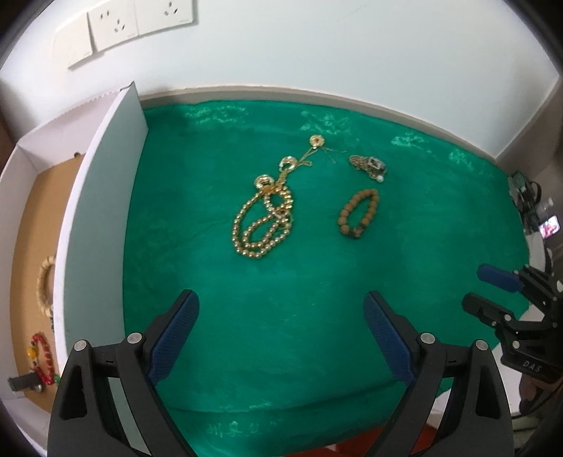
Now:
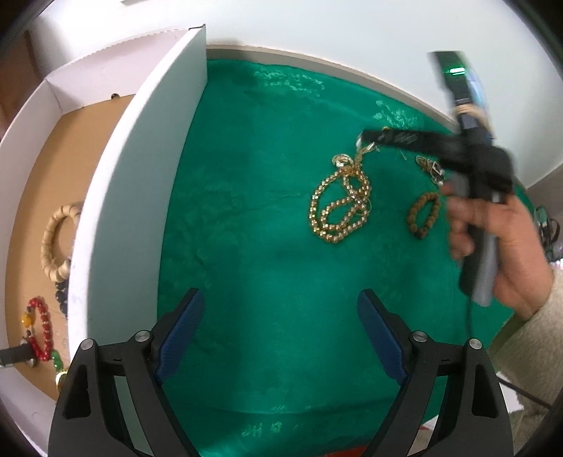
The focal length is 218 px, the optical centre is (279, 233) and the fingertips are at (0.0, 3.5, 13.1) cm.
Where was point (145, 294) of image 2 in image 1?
[114, 318]
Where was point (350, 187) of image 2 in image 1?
[271, 204]
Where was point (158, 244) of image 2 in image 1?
[119, 278]
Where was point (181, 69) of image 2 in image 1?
[119, 125]
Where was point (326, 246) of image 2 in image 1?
[250, 262]
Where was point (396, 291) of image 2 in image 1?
[329, 292]
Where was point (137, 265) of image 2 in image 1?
[102, 296]
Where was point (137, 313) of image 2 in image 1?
[107, 332]
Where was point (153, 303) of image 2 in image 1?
[121, 325]
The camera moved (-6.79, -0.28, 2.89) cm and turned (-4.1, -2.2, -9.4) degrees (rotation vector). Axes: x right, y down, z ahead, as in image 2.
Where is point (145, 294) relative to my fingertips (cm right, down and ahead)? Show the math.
Same point in image 1: (114, 318)
Lens distortion: too large to triangulate
Depth ≈ 13.3 cm
Right of the camera ≈ -9.7 cm
Down from the camera ≈ 4.4 cm
From the fingertips = (right, down, depth) - fingertips = (-9.7, 4.4, 13.3) - (0.0, 3.5, 13.1) = (-9.7, 0.9, 0.2) cm
Between the fingers? no
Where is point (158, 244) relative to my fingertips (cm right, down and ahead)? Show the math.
Same point in image 1: (119, 278)
Lens distortion: too large to triangulate
Depth ≈ 16.1 cm
Right of the camera ≈ -10.1 cm
Down from the camera ≈ 0.9 cm
From the fingertips = (right, down, depth) - fingertips = (-10.1, 0.9, 16.1) - (0.0, 3.5, 13.1) = (-10.1, -2.6, 3.0) cm
Between the fingers? no
